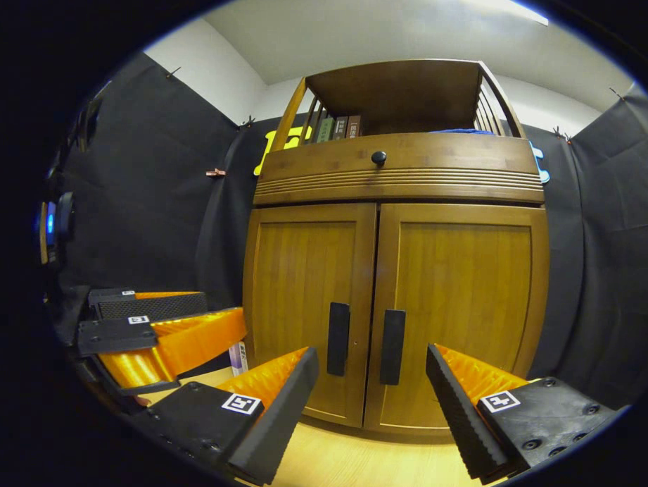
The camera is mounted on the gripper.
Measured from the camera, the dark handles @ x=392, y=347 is 275 mm away.
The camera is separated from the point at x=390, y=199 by 338 mm.
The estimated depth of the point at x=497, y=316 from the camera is 232 mm.
